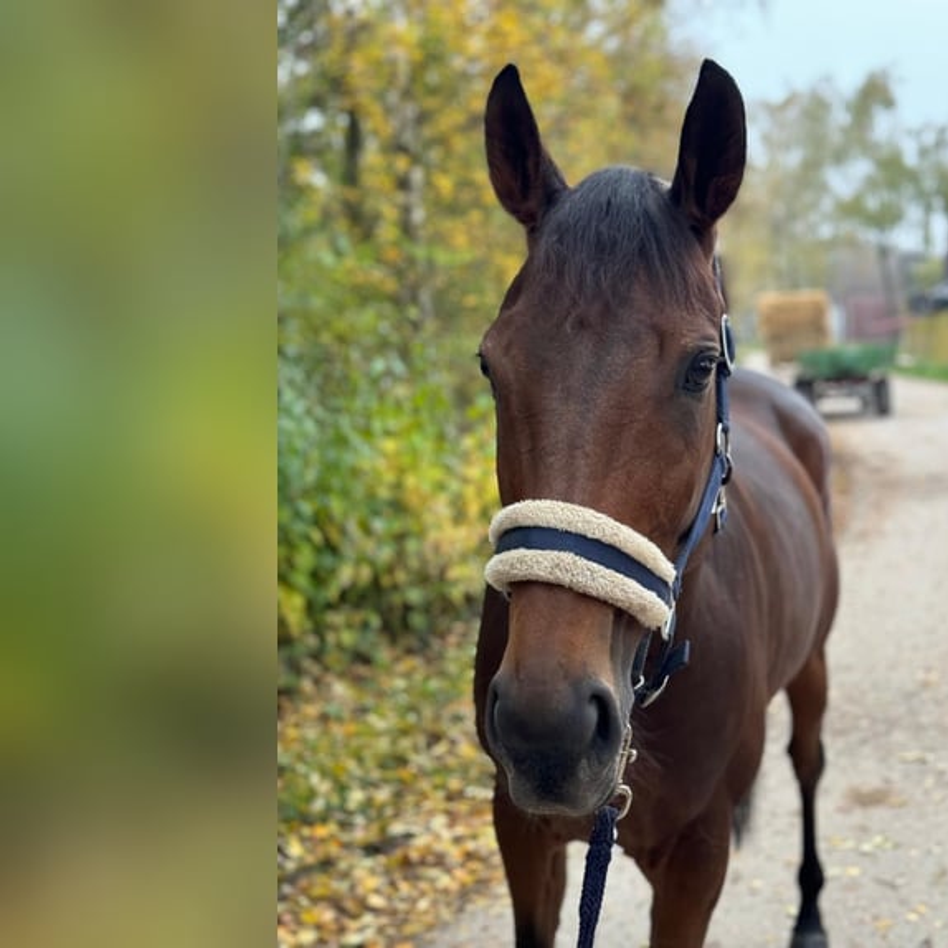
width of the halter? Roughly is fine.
0.26 meters
